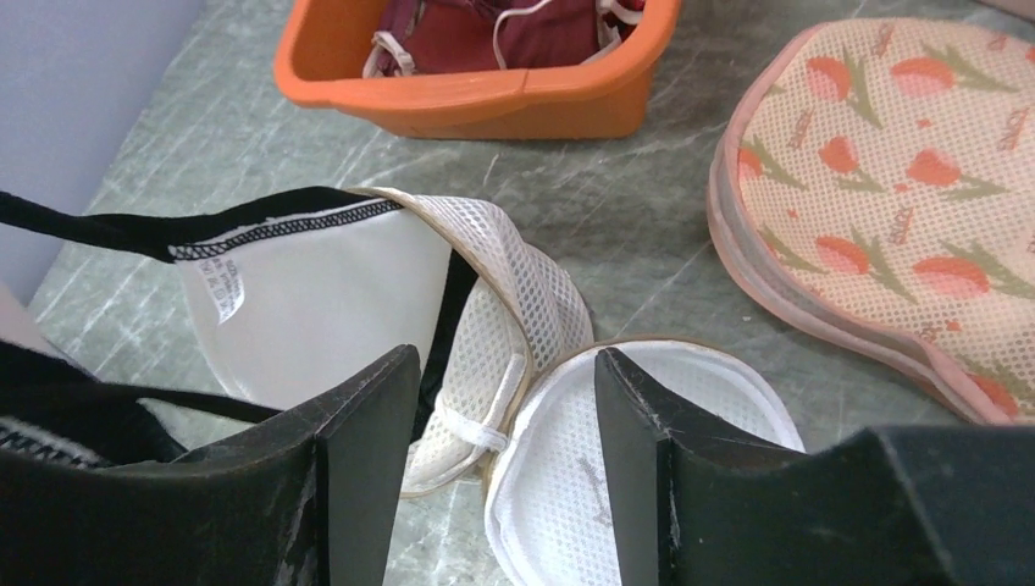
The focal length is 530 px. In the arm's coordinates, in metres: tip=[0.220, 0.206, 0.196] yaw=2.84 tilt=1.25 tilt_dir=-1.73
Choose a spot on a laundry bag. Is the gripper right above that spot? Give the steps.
Laundry bag: at (872, 194)
Spot straight below the gripper: (643, 423)
Offset right in the picture: about 0.137 m
Offset up in the picture: about 0.113 m
Picture right, in the arm's axes = (cos(yaw), sin(yaw)) = (cos(2.84), sin(2.84)) = (-0.955, 0.297)
Picture up, in the arm's axes = (-sin(yaw), cos(yaw)) = (-0.297, -0.955)
Move = offset right * picture right + offset up * picture up = 0.137 * (-0.955, 0.297) + 0.113 * (-0.297, -0.955) = (-0.164, -0.067) m
Goal = tip + move = (0.220, 0.206) + (-0.164, -0.067) = (0.056, 0.139) m
Length of the move = sqrt((-0.164)^2 + (-0.067)^2) = 0.177 m
Lined up (within 0.02 m)? 0.177 >= 0.02, so no
